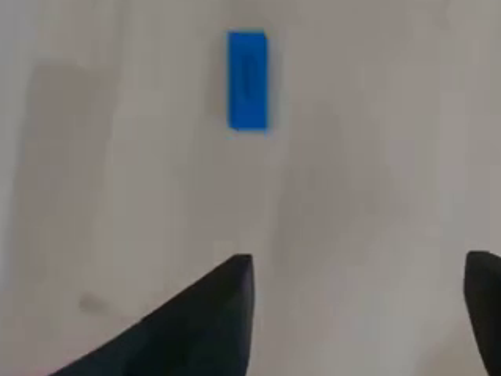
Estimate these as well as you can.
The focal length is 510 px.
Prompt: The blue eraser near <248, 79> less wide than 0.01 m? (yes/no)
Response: No

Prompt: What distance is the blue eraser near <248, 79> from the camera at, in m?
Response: That's 0.260 m.

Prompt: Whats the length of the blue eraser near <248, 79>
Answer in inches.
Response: That's around 2.0 in.

